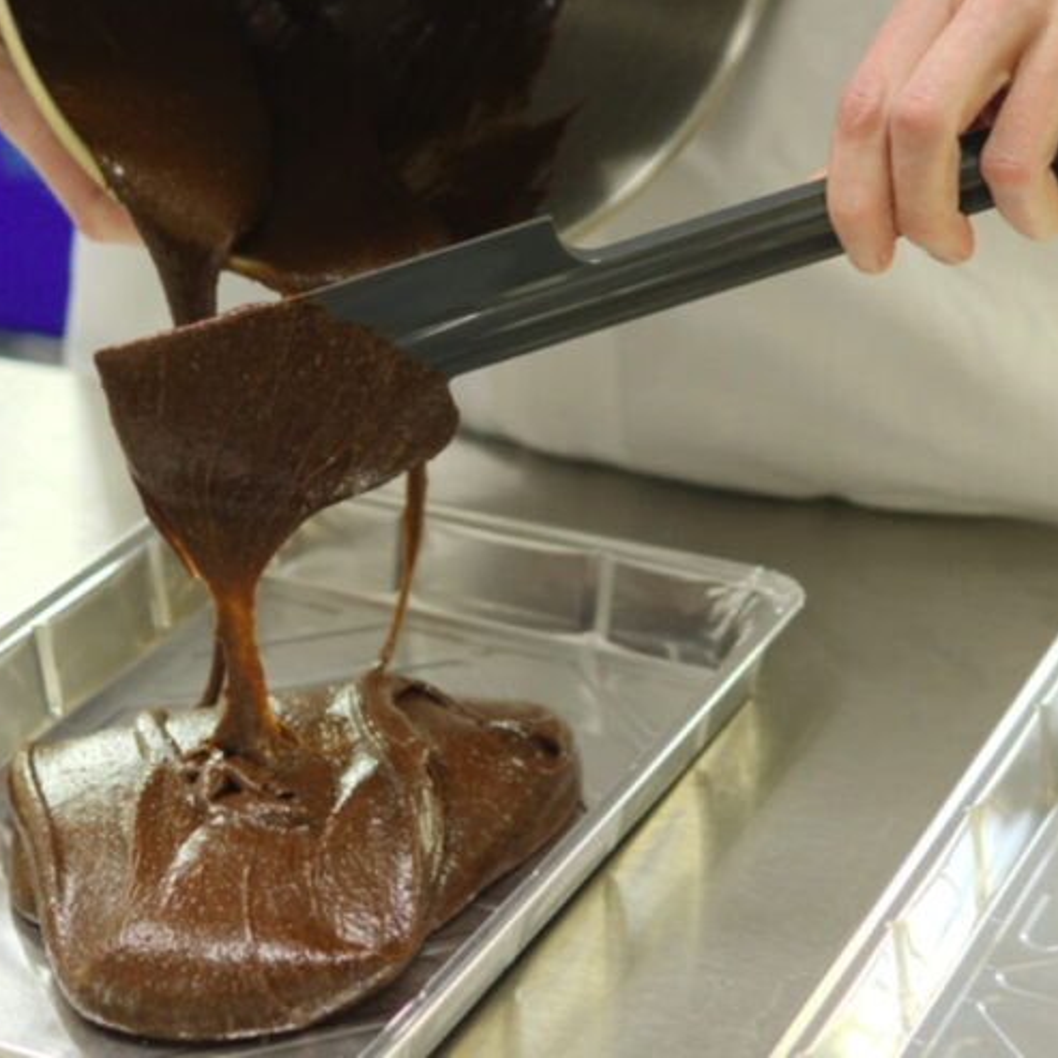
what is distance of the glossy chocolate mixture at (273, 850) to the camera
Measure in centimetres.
90.5
